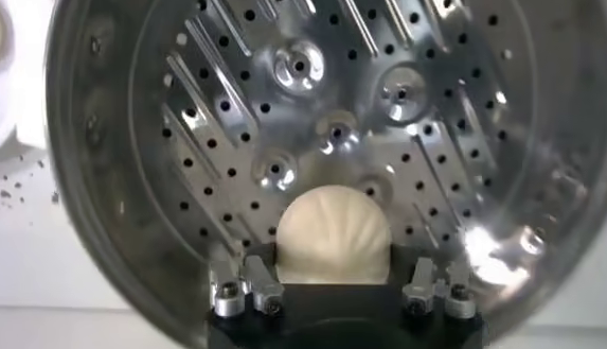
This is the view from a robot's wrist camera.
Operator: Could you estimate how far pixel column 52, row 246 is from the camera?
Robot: 42.8 cm
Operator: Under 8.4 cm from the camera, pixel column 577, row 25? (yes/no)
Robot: no
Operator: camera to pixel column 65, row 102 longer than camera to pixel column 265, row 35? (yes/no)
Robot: no
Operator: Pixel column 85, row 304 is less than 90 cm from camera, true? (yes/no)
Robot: yes
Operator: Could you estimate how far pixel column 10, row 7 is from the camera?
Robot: 33.4 cm
